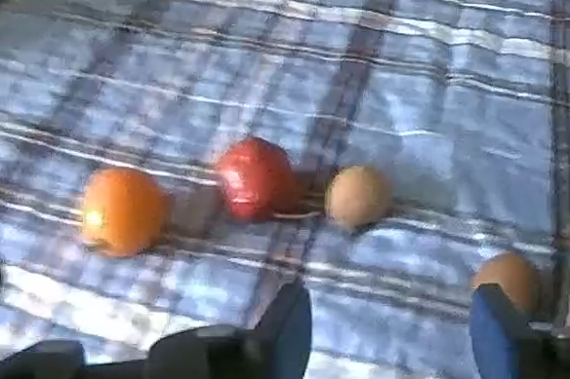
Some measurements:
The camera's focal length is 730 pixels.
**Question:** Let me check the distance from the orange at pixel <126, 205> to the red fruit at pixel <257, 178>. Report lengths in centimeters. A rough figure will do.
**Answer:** 5 centimeters

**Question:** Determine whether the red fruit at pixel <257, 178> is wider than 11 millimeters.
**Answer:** Yes

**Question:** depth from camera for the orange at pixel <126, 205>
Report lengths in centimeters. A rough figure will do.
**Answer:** 25 centimeters

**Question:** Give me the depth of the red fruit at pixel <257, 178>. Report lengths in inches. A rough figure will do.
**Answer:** 10 inches

